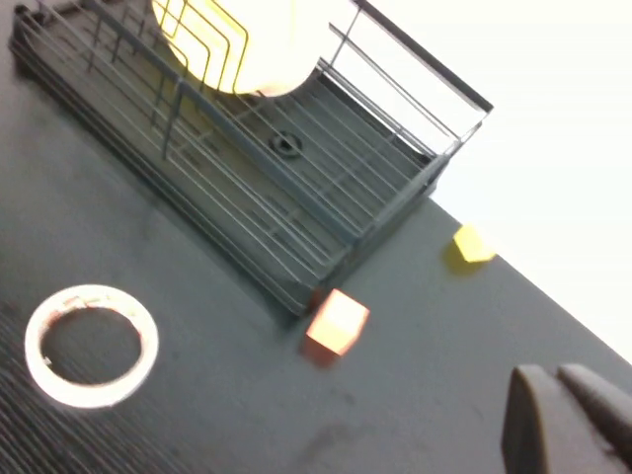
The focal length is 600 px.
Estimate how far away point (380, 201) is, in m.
0.679
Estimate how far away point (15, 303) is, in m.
0.473
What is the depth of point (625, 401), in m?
0.098
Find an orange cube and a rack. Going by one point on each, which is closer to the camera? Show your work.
Orange cube: pixel (337, 326), depth ≈ 52.9 cm
Rack: pixel (337, 172), depth ≈ 67.9 cm
Depths: 52.9 < 67.9
Closer to the camera: orange cube
